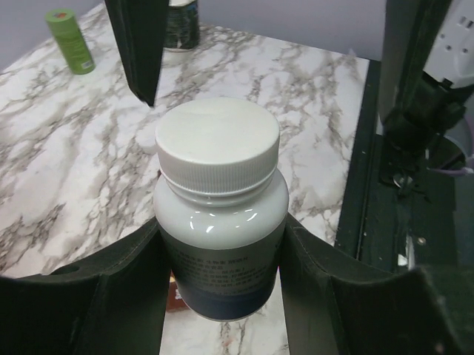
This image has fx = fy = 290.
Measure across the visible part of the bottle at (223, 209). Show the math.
Real span: about 4.6 cm
Opposite edges: (154, 209), (286, 209)
Span in pixels = 286 - 154 = 132 px
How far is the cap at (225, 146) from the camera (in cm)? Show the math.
Real span: about 3.4 cm
Opposite edges: (157, 146), (278, 146)
Span in pixels = 278 - 157 = 121 px
Depth = focal length * real span / span in pixels = 290 * 3.4 / 121 = 8.1 cm
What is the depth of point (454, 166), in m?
0.475
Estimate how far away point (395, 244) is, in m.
0.394
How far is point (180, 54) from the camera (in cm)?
63.9
